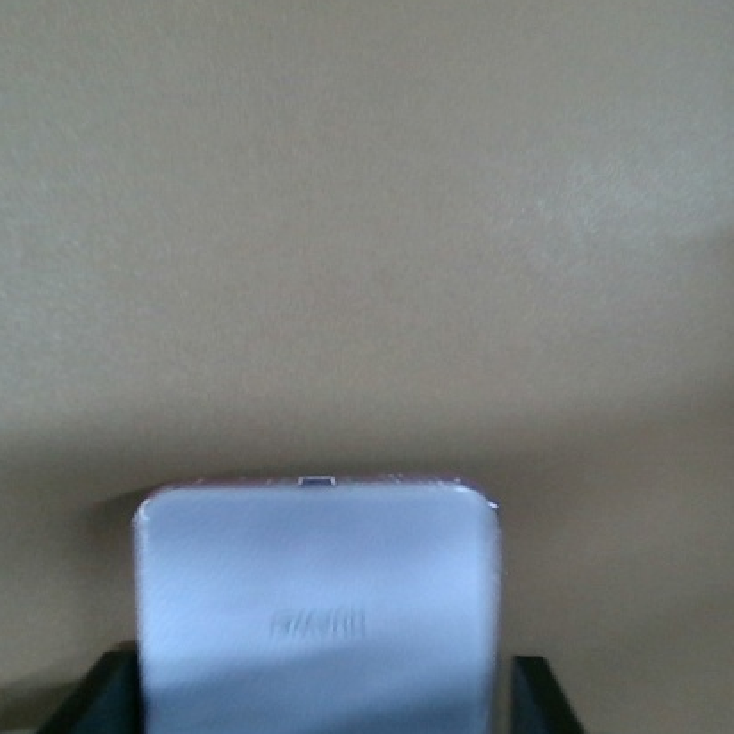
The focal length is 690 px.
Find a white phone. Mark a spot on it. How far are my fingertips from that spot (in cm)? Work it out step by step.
Where the fingertips would meet: at (325, 676), depth ≈ 16.4 cm
White phone: at (318, 613), depth ≈ 13.2 cm
Ahead = object depth - fingertip depth = 13.2 - 16.4 = -3.2 cm
Right of the fingertips ≈ 0.1 cm
Down from the fingertips ≈ -2.4 cm
Straight-line distance = √(ahead² + right² + down²) = √((-3.2)² + 0.1² + (-2.4)²) = 4.0 cm
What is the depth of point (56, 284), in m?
0.147
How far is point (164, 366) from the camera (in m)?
0.155
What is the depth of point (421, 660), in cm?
13.4
